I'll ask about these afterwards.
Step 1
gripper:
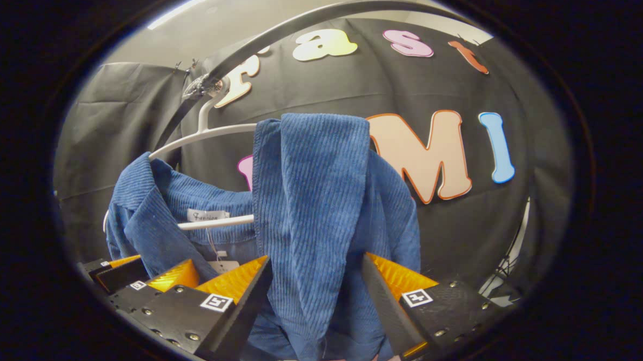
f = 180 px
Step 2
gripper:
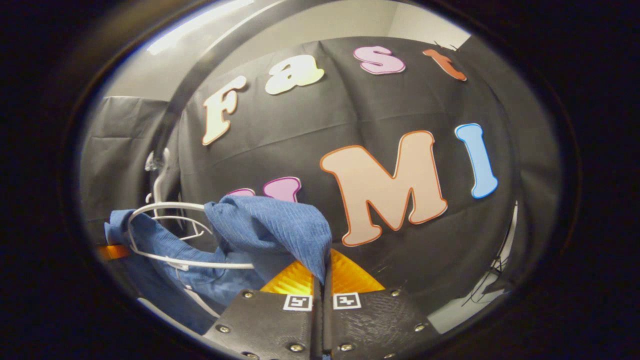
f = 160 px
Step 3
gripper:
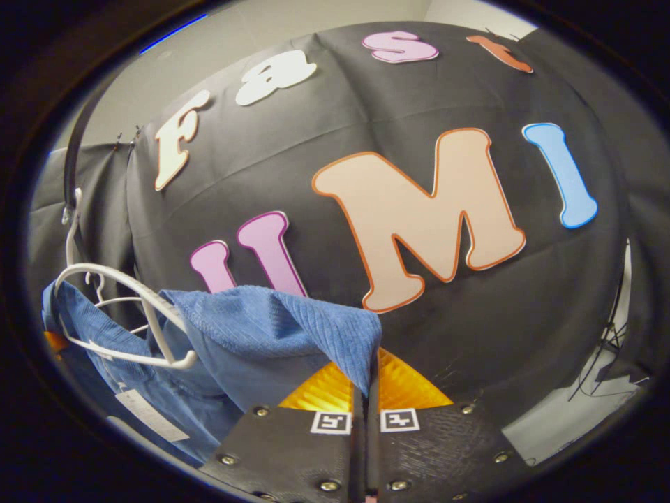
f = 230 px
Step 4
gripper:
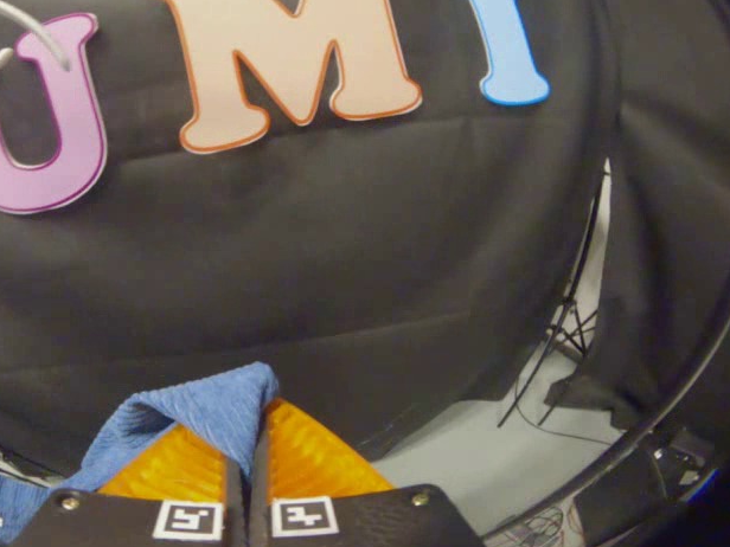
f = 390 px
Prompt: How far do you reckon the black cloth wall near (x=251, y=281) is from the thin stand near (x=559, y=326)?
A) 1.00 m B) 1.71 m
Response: A) 1.00 m

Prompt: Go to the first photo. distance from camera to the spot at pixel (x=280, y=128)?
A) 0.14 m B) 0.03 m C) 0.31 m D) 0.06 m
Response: A) 0.14 m

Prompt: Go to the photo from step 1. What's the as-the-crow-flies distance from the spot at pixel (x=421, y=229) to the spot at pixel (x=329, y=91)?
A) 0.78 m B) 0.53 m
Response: B) 0.53 m

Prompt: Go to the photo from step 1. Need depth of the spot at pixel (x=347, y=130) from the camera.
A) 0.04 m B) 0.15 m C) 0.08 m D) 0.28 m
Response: B) 0.15 m

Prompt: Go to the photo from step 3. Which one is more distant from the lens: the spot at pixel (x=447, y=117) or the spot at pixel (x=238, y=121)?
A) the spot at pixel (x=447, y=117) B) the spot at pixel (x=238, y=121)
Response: B) the spot at pixel (x=238, y=121)

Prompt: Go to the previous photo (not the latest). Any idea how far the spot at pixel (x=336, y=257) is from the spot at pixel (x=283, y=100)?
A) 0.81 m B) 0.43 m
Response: B) 0.43 m

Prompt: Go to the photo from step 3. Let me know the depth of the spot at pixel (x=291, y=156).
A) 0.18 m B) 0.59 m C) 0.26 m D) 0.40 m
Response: D) 0.40 m

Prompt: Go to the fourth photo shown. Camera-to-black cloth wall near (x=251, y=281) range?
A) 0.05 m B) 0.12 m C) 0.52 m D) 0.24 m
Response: C) 0.52 m

